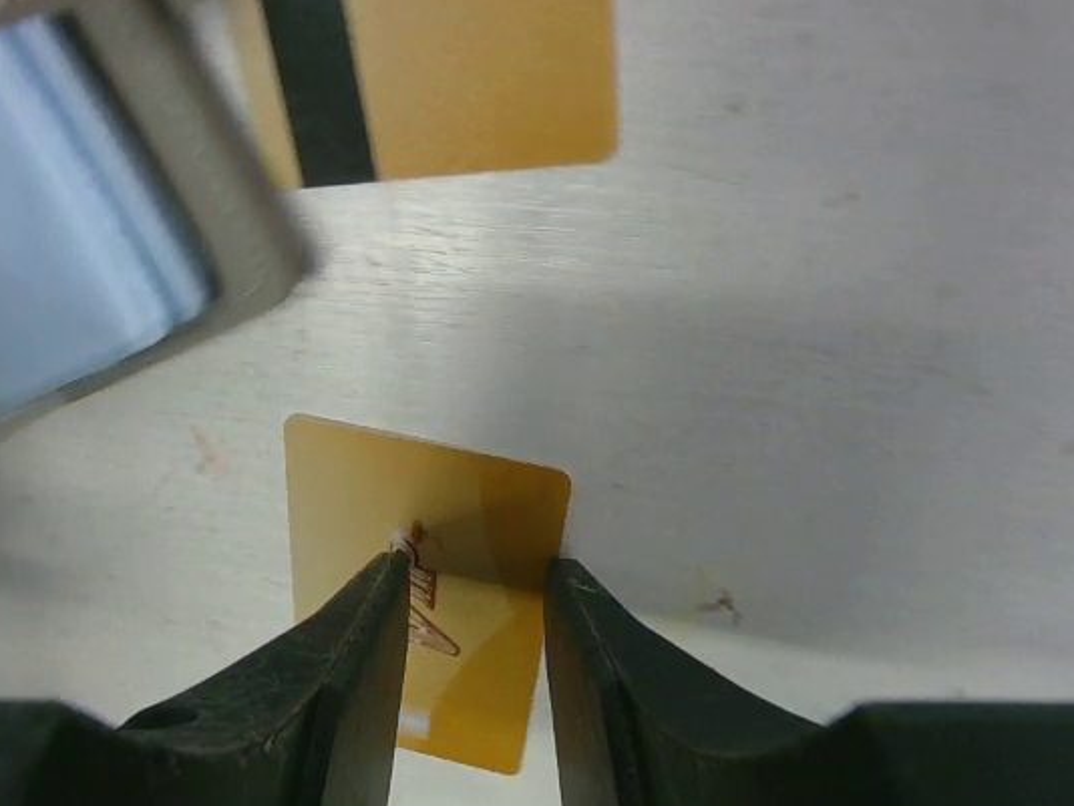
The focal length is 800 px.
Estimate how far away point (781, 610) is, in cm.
14.2
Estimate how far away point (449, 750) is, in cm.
18.4
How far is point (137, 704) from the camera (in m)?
0.203
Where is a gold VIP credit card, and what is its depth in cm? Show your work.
Location: (371, 83)
Edges: (248, 90), (614, 90)
Size in the image = 614 - 248 = 366 px
Actual size ~ 5.3 cm
Distance from the camera = focal length * actual size / size in the image = 800 * 5.3 / 366 = 11.6 cm
